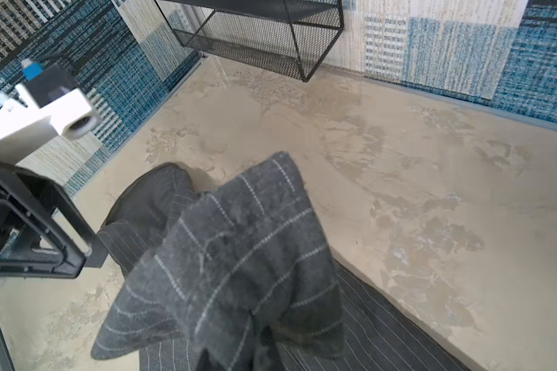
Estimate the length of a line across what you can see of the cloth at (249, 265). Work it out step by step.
True span ≈ 6.8 cm
Endpoints: (124, 283), (330, 255)
Span in pixels = √((330 − 124)² + (283 − 255)²) = 208 px
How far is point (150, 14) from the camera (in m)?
0.725
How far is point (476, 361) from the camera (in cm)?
31.2
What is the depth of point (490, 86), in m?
0.454
